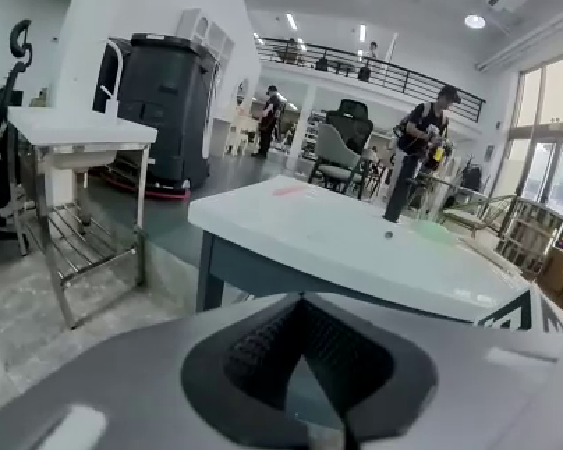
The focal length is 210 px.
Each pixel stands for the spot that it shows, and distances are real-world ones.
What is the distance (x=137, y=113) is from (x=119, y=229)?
2.267ft

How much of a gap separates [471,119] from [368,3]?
444.8 centimetres

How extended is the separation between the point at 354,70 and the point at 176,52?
239.45 inches

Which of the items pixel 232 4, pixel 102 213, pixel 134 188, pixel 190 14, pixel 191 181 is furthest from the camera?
pixel 232 4

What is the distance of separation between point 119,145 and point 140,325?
2.440 feet

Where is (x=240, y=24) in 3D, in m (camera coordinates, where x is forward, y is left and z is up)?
(2.496, 0.755, 3.243)

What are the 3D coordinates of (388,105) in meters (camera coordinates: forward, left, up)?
(4.595, -2.846, 3.148)

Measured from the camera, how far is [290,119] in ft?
18.524

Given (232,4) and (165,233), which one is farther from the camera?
(232,4)

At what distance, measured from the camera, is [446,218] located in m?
1.153

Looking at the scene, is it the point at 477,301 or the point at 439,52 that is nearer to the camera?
the point at 477,301

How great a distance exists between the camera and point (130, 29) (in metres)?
1.209

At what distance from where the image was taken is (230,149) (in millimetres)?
3680

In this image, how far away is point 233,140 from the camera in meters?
3.493

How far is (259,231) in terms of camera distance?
10.34 inches

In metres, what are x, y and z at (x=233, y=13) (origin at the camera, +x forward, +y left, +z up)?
(2.225, 0.823, 3.192)

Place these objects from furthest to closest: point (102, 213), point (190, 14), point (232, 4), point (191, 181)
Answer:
point (232, 4)
point (190, 14)
point (191, 181)
point (102, 213)

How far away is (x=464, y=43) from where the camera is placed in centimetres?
316.0

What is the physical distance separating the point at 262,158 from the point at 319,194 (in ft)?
12.414

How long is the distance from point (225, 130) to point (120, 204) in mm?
2202

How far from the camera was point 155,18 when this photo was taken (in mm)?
1372

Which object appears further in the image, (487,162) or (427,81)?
(427,81)

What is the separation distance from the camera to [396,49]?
4154 millimetres
